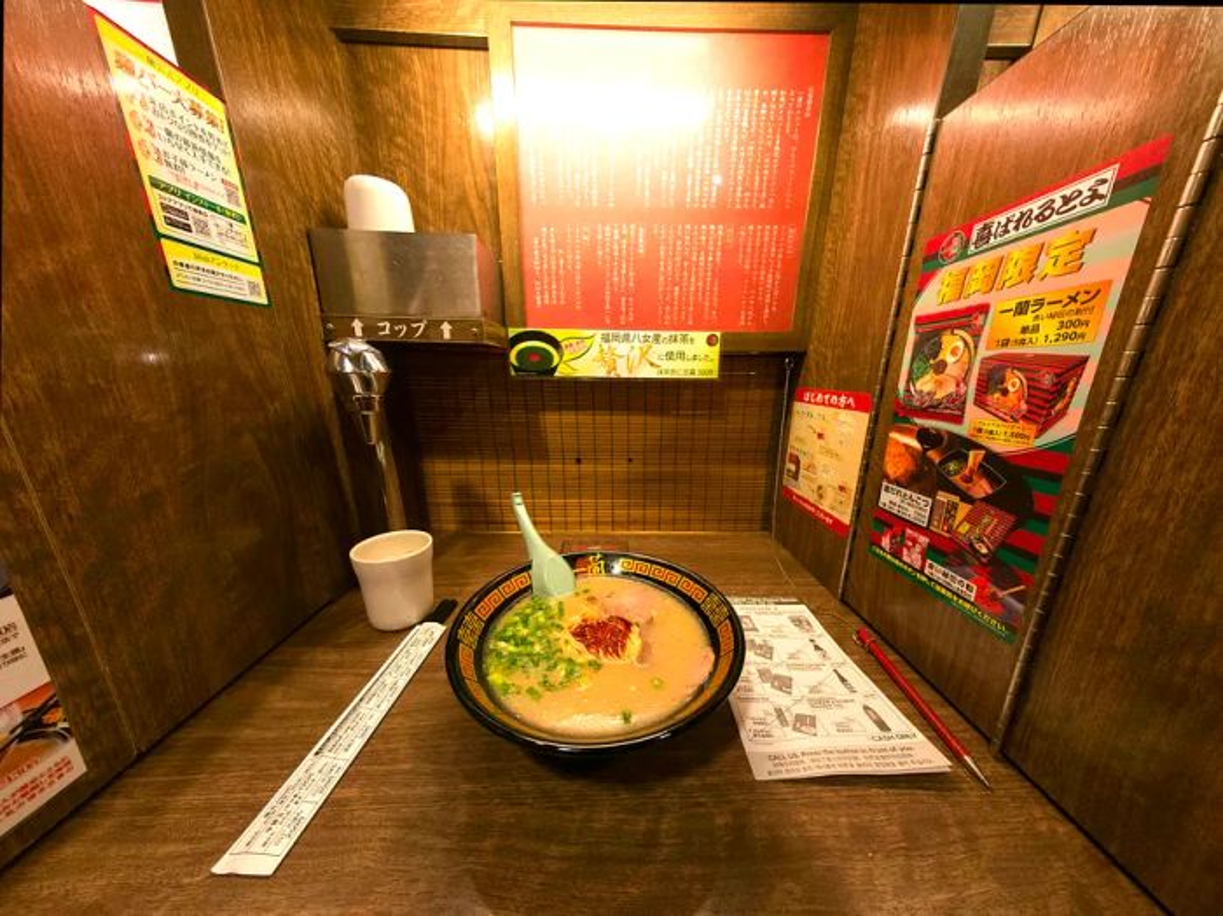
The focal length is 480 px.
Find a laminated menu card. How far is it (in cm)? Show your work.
Pixel: (815, 703)
Edges: (731, 602), (944, 771)
Size in pixels = √((944 − 731)² + (771 − 602)²) = 272 px
Physical size ≈ 19.5 cm
Distance = focal length × physical size / size in pixels = 480 × 19.5 / 272 = 34.4 cm
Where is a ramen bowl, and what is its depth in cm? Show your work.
Pixel: (621, 686)
Edges: (446, 672), (743, 640)
Size in pixels = √((743 − 446)² + (672 − 640)²) = 299 px
Physical size ≈ 20.5 cm
Distance = focal length × physical size / size in pixels = 480 × 20.5 / 299 = 32.9 cm
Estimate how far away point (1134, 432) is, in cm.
25.4
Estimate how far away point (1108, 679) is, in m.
0.260
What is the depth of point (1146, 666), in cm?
24.7
